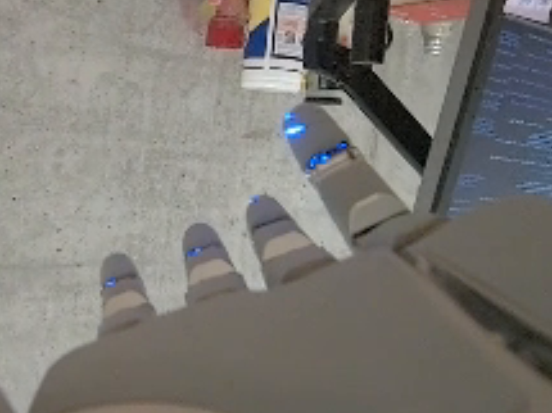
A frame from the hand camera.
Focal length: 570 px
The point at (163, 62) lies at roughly 1.119 m from the camera.
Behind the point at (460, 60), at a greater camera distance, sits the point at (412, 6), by 0.585 m.
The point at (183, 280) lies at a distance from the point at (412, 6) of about 0.674 m.
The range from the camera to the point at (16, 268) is 0.924 m.
